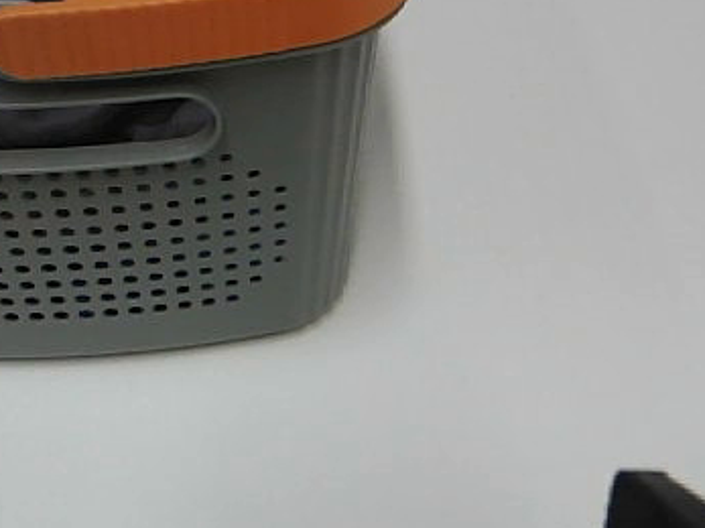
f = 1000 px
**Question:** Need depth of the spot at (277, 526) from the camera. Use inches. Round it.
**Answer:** ~16 in

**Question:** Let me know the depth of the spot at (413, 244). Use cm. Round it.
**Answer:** ~51 cm

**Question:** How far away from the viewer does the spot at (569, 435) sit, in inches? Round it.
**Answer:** ~17 in

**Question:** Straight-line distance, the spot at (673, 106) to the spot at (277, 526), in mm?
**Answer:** ~348 mm

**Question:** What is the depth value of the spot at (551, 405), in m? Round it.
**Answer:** ~0.44 m

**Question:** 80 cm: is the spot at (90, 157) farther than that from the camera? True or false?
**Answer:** False

